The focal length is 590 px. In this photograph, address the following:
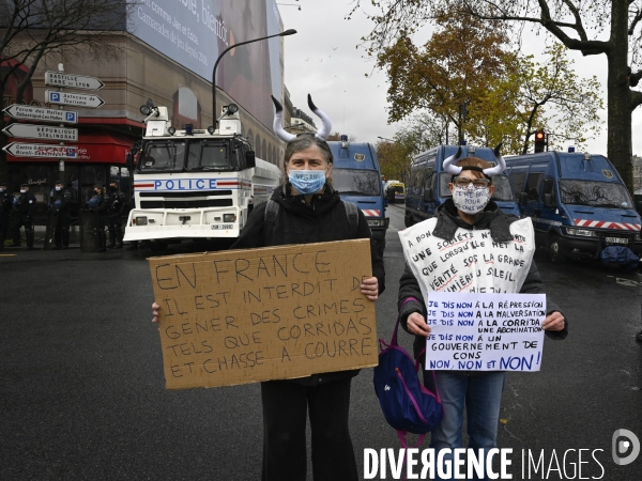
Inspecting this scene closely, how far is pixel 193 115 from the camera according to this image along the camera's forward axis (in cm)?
3238

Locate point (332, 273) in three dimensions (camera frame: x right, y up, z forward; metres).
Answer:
(0.05, -0.15, 2.67)

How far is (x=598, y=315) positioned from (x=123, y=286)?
7.44 m

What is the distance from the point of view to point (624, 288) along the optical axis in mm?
10727

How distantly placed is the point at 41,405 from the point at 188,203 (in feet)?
30.2

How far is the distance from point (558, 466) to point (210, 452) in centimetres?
213

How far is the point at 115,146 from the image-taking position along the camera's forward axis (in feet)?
77.6

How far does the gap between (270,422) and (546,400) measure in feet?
9.45

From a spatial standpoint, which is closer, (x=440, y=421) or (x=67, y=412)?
(x=440, y=421)

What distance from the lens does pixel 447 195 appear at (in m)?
16.2

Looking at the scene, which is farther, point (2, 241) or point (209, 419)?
point (2, 241)

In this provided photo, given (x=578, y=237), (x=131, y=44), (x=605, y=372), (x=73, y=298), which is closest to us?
(x=605, y=372)

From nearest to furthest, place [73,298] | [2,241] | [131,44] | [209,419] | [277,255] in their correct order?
[277,255] → [209,419] → [73,298] → [2,241] → [131,44]

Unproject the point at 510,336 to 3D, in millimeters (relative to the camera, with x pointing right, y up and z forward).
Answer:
(914, -461, 2846)

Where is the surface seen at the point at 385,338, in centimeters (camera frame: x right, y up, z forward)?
(71, -107, 648)

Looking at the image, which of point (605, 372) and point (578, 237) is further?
point (578, 237)

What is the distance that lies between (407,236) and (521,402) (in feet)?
7.99

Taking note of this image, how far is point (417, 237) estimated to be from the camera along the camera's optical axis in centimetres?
292

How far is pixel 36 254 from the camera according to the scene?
15.3 metres

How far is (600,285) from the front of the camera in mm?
10852

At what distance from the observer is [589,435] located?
3.99 metres

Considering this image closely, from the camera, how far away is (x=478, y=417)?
2.89 metres

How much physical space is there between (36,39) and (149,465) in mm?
24951
